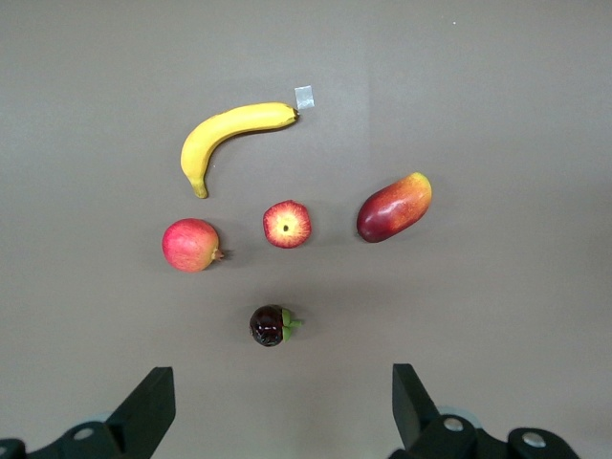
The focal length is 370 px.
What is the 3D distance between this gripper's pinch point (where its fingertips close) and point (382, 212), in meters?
0.364

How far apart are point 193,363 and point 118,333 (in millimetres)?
133

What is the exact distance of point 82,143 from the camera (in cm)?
54.6

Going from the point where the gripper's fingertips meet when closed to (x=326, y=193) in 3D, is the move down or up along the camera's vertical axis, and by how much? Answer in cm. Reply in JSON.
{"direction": "up", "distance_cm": 12.2}

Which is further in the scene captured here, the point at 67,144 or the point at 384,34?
the point at 67,144

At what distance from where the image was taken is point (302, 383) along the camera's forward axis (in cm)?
61.6

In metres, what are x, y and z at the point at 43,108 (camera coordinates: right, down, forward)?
(-0.388, -0.183, 0.537)

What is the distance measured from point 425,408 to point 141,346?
1.971 ft

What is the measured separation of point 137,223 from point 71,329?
21.9cm

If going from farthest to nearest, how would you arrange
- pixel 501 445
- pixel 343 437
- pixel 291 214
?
pixel 343 437 > pixel 291 214 > pixel 501 445

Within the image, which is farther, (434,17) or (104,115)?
(104,115)

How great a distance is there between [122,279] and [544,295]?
0.666m

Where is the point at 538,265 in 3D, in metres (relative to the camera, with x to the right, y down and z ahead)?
(0.354, 0.049, 0.567)

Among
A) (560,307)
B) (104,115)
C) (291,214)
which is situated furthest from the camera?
(560,307)

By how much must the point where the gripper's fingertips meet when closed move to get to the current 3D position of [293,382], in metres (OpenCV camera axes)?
(-0.016, 0.185, 0.451)

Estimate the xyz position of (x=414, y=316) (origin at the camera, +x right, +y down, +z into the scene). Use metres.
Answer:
(0.168, 0.132, 0.588)

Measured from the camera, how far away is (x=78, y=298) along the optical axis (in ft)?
1.954

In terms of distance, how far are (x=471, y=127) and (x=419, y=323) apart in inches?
12.12

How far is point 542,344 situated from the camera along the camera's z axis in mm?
592

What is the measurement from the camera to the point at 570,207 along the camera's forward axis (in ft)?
1.799

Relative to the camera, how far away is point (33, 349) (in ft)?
2.018

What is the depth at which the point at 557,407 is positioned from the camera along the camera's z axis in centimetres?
61.4

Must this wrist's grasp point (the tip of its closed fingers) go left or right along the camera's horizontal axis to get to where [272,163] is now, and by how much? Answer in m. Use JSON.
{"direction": "left", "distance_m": 0.044}

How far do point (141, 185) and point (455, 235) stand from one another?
0.482 metres

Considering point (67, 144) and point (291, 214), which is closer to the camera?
point (291, 214)

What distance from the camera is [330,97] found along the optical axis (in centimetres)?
52.7

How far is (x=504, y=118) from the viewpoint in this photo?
0.527m
